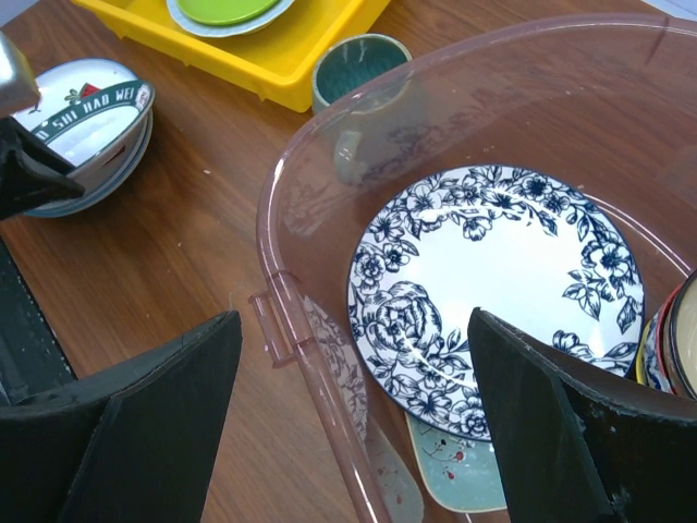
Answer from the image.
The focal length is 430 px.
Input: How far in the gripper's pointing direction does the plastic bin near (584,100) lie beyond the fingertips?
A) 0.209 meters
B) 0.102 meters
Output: A
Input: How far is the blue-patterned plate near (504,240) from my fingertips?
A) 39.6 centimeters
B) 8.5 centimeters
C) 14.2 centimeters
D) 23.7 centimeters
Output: D
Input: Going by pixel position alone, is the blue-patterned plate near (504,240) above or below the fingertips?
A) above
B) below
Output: A
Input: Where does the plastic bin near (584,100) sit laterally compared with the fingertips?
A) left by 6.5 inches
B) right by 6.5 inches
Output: B
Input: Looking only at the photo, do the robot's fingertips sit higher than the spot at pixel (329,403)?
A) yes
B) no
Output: A
